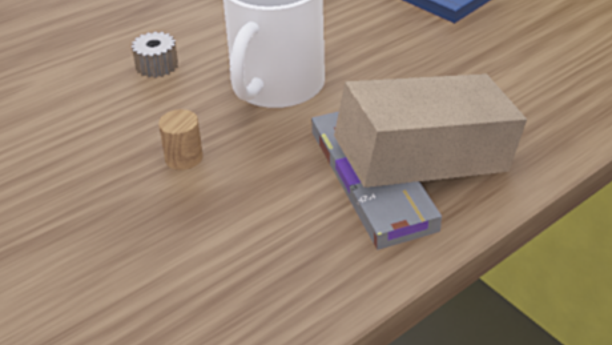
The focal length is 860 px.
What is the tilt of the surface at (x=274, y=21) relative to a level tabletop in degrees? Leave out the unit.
90
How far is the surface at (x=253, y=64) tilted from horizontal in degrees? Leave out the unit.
90
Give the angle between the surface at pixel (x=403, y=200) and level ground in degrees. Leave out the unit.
0
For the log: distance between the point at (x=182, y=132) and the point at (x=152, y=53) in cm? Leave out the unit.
12.8
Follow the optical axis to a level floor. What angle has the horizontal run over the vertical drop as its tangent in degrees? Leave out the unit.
48
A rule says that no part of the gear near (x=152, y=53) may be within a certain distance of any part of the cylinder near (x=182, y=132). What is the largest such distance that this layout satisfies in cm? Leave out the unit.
9.6
